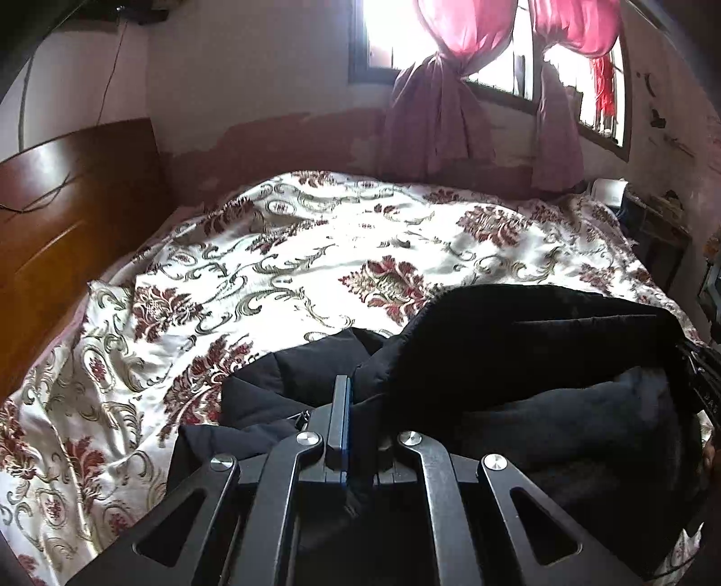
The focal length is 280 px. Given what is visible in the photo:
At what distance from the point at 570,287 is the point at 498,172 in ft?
3.28

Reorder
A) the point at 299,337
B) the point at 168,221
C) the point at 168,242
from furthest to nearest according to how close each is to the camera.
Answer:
the point at 168,221 > the point at 168,242 > the point at 299,337

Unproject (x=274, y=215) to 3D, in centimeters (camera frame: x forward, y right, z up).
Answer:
(71.2, -22.6, 26.1)

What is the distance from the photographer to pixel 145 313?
1.392 feet

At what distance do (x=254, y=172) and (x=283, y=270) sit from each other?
0.97 meters

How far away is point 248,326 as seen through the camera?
0.35 metres

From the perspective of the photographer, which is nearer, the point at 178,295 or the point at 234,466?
the point at 234,466

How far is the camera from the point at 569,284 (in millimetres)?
413

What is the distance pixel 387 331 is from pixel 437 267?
0.20m

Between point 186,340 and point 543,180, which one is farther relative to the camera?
point 543,180

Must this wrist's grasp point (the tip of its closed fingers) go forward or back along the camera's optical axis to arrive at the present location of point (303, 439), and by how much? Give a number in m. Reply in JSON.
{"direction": "back", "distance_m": 0.054}

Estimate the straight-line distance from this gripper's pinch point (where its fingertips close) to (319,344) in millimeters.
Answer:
145

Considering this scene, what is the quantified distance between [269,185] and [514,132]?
119.6cm

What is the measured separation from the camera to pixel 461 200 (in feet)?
2.91

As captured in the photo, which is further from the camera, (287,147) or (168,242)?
(287,147)

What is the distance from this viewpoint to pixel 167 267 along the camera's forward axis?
546 mm

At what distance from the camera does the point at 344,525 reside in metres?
0.07

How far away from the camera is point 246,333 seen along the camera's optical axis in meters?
0.34

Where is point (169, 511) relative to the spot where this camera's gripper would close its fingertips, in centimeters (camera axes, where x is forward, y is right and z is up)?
(-8.9, -4.5, -1.4)

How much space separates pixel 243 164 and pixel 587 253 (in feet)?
4.98

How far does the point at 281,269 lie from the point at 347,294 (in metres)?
0.13

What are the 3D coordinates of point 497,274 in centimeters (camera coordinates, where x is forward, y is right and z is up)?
(47.3, 26.7, 6.6)

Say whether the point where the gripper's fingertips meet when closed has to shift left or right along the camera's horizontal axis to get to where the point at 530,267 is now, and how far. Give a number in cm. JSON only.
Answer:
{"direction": "right", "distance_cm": 35.0}

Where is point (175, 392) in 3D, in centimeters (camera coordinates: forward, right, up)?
(29.0, -23.4, -10.7)

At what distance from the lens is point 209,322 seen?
37.6 cm

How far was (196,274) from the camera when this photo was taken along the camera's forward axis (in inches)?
22.17

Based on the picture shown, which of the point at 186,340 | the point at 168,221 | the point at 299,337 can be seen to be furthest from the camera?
the point at 168,221
